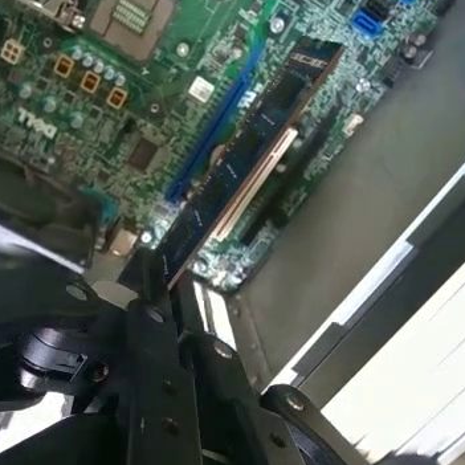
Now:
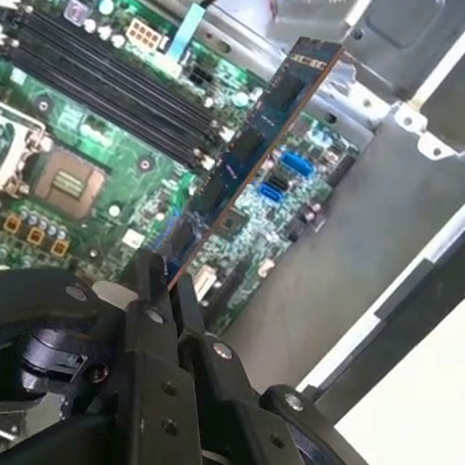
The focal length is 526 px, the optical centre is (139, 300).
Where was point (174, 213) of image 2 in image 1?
[250, 56]
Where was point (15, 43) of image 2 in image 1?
out of view
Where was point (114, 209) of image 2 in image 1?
[182, 50]
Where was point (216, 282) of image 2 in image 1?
[296, 140]
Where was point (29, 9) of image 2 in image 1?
out of view
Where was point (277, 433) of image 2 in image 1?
on the gripper
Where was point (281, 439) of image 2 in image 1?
on the gripper
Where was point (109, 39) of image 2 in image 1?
out of view
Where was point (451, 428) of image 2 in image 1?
out of view
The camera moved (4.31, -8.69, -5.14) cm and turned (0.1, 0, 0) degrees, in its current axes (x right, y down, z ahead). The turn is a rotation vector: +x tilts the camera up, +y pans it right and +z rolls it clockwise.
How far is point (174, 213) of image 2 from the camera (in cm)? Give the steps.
In image 1: (250, 56)
Lens distortion: small
Without the rotation = (250, 56) rotated by (-0.1, 0, 0) degrees = (250, 57)
Disparity in y = 57 - 213 = -156 px
Pixels from centre = 57 - 300 = -243 px
Depth = (focal length * move down - pixels from centre * move ahead) / disparity = (526 * (-8.69) - (-243) * (-5.14)) / (-156) = (-4570.94 - 1249.02) / (-156) = -5819.96 / (-156) = 37.3 cm
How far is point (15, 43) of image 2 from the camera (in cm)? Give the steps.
In image 1: out of view, so can't triangulate
Depth by eye ~ 31.0 cm
